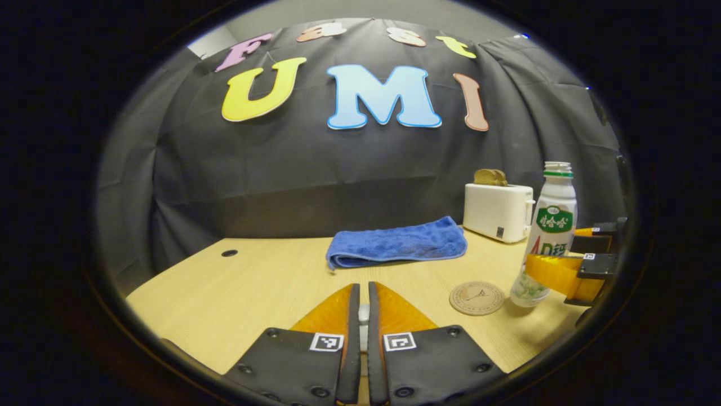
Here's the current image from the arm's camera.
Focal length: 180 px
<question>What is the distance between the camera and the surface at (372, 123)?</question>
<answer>522mm from the camera.</answer>
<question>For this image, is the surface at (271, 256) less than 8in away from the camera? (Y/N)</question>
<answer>N</answer>
